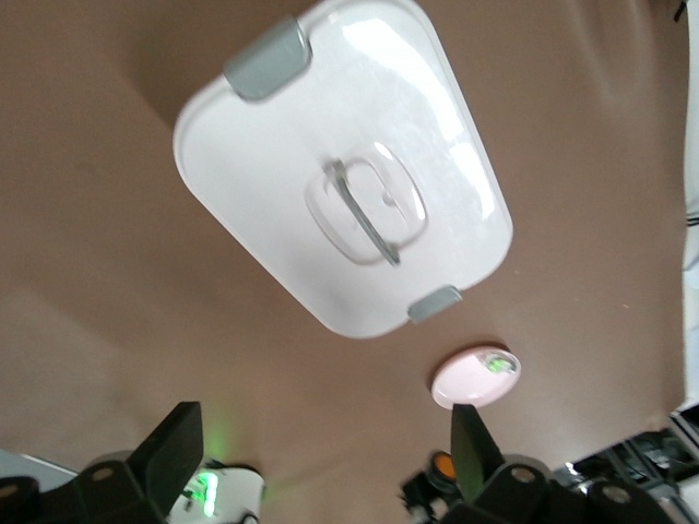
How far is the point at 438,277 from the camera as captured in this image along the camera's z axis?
474 mm

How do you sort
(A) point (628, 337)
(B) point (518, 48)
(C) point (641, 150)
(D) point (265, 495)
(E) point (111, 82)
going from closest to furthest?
(E) point (111, 82) → (B) point (518, 48) → (C) point (641, 150) → (A) point (628, 337) → (D) point (265, 495)

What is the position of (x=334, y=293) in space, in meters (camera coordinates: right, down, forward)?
(-0.020, 0.029, 0.462)

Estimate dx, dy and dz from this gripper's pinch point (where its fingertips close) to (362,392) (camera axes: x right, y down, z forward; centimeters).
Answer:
(2.8, 18.6, 67.0)

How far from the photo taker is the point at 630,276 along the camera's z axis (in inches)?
30.65

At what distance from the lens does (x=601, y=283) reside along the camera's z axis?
2.541 feet

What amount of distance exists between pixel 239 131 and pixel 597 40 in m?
0.448

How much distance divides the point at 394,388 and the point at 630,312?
19.71 inches

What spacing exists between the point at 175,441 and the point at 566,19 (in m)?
0.570

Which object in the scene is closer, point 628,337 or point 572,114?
point 572,114

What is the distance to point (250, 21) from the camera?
424mm

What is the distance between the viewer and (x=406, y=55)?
0.325 metres

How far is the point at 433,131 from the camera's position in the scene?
1.217 feet

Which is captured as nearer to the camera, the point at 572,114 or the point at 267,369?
the point at 572,114

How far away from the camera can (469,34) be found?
0.470m

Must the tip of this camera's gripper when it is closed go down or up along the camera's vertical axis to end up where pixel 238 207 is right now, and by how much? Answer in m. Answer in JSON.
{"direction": "up", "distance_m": 0.115}

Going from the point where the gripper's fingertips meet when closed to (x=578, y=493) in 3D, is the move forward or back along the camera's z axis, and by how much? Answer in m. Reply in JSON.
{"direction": "back", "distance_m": 0.058}

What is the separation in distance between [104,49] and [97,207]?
18.3 centimetres

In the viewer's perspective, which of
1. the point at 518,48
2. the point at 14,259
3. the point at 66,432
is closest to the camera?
the point at 518,48

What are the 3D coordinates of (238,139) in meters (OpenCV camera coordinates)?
(-0.092, -0.103, 0.339)

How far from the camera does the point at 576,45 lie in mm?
499

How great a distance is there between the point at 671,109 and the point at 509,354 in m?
0.476

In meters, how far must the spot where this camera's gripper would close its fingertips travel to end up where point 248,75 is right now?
0.258

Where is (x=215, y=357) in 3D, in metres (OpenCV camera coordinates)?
(-0.227, 0.150, 0.697)

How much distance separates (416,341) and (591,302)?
348 mm

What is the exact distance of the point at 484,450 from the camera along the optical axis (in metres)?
0.118

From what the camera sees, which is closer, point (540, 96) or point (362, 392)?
point (540, 96)
